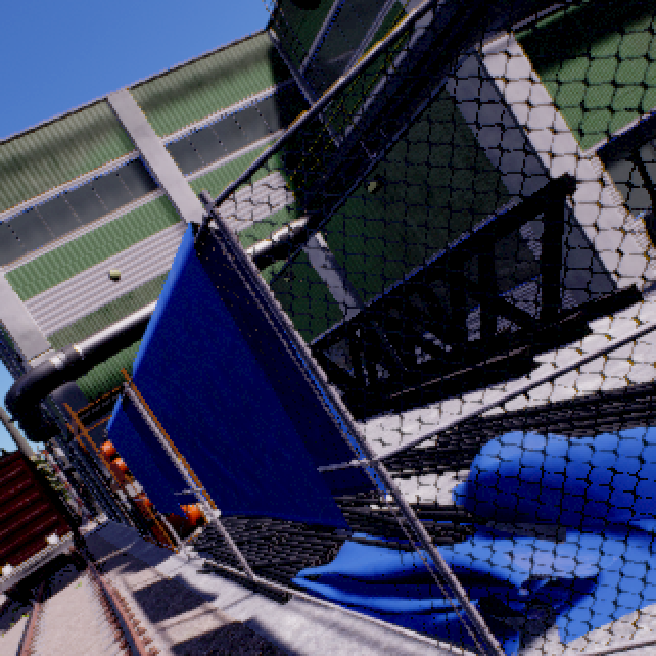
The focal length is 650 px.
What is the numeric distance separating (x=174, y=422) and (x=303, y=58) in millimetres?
25038

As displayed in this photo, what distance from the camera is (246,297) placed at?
13.2ft

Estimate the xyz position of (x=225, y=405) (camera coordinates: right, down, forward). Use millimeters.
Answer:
(-756, 579, 4681)

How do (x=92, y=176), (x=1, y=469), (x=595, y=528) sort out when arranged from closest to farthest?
(x=595, y=528)
(x=1, y=469)
(x=92, y=176)

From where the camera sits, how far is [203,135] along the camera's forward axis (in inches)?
1110

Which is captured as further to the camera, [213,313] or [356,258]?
[356,258]

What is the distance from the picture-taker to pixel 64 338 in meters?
23.8

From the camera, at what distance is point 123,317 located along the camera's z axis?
2368 cm

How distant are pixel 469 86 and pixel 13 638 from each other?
693 inches

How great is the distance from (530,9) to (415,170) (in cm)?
685

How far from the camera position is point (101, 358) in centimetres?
2296

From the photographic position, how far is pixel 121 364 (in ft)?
79.8

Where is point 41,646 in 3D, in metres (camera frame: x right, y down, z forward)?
(-6.03, 6.69, 12.58)

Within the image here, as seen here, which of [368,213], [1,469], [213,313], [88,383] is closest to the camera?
[213,313]

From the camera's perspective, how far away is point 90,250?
25.1m

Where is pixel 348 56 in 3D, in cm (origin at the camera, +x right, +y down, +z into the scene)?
(66, -1042, 2758)

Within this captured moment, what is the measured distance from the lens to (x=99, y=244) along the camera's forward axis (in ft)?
82.8

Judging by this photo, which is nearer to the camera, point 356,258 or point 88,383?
point 356,258

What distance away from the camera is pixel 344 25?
1062 inches

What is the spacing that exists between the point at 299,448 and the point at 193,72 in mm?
27753

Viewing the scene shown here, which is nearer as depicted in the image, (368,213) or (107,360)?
(368,213)

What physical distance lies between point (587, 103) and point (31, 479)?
20.0m

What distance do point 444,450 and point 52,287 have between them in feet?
64.6
